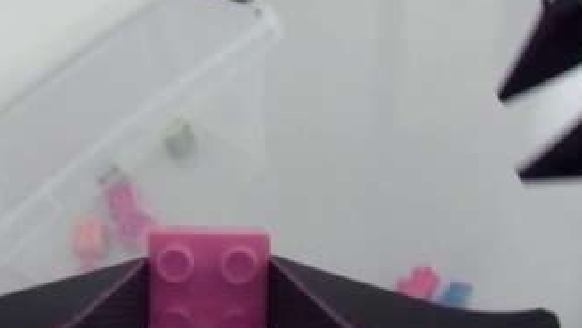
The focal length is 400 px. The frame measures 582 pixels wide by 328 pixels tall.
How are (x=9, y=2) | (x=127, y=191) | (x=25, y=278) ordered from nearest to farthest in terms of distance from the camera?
(x=127, y=191) < (x=25, y=278) < (x=9, y=2)

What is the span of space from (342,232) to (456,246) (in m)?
0.110

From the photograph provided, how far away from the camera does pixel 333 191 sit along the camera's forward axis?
399 mm

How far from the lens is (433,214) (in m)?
0.374

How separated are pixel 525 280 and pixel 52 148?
18.81 inches

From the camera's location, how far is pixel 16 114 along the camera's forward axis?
309 millimetres

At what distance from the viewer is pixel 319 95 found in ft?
1.604

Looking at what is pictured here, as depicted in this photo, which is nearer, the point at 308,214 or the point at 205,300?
the point at 205,300

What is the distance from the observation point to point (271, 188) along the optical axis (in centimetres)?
40.6

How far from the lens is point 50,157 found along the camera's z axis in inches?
13.95

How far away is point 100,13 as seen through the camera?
0.342 m

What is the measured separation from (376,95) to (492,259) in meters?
0.237

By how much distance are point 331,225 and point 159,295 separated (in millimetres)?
290

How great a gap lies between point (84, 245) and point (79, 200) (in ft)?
0.180

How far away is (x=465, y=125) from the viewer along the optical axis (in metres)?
0.442

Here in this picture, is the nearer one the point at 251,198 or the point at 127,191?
the point at 127,191

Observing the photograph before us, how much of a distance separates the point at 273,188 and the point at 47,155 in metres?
0.233

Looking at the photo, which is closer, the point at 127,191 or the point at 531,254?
the point at 127,191

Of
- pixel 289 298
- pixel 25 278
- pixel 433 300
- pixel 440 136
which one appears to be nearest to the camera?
pixel 289 298

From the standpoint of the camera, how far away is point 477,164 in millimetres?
406

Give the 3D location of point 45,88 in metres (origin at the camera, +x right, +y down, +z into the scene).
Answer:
(-0.228, -0.073, 0.323)

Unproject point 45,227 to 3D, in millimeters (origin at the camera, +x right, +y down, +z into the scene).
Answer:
(-139, 38, 198)

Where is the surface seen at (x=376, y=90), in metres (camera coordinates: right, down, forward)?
(0.108, -0.090, 0.488)
